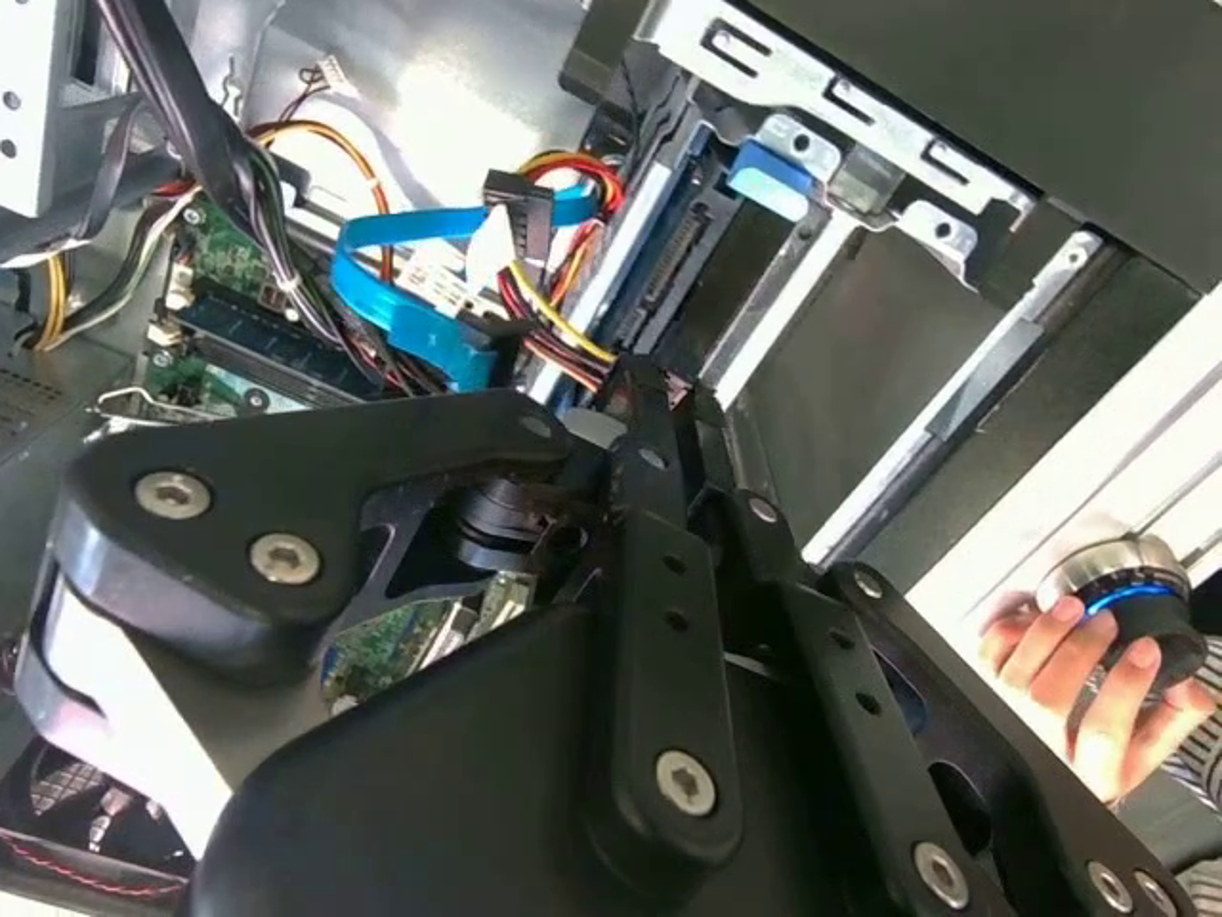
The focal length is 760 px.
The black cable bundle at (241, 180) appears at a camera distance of 225 mm.
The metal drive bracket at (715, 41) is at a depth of 132 mm.
